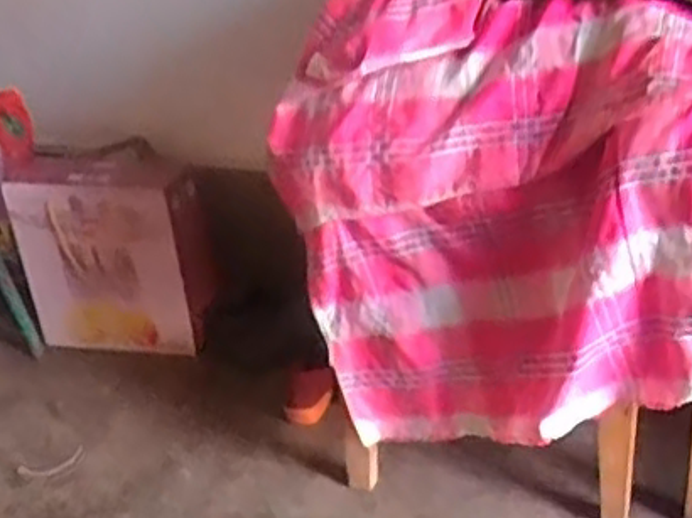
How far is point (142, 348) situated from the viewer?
63.82 inches

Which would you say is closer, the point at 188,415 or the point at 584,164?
the point at 584,164

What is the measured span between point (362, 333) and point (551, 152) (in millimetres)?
350

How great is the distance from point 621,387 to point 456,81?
36.9 centimetres

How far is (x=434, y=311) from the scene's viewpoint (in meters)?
1.12

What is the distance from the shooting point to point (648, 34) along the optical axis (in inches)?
36.93

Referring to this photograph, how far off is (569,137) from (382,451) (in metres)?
0.57

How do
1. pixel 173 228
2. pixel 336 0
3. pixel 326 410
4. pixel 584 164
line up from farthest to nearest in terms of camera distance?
1. pixel 173 228
2. pixel 326 410
3. pixel 336 0
4. pixel 584 164

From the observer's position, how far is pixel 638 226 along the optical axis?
906 mm

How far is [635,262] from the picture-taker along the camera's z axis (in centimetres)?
91.7

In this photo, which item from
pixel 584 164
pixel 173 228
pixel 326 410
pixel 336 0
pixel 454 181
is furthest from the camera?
pixel 173 228

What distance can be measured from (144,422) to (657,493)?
745mm

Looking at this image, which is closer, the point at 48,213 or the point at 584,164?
the point at 584,164

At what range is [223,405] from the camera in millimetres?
1452

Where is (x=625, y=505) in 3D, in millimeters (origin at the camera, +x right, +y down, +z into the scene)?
(350, 308, 1163)

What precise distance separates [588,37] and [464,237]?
24.3 centimetres

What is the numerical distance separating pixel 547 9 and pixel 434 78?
0.457ft

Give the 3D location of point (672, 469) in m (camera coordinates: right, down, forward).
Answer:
(0.407, 0.263, 1.157)

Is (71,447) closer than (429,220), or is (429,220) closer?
(429,220)

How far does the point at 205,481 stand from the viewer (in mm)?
1345

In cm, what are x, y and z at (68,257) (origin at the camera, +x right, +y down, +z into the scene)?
(-44.4, -0.1, 159.6)

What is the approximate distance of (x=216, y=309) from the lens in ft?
5.32

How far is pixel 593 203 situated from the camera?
91.8 cm
